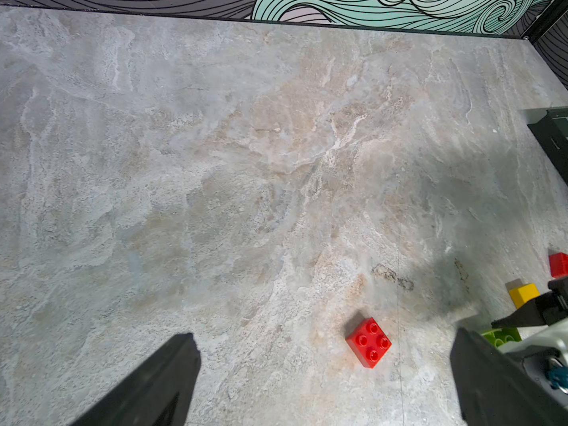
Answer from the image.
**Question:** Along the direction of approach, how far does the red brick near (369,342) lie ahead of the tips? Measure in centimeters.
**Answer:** 11.5 cm more.

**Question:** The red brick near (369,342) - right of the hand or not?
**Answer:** yes

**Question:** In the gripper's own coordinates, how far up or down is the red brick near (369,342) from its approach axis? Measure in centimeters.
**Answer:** The gripper should go 16.2 cm down.

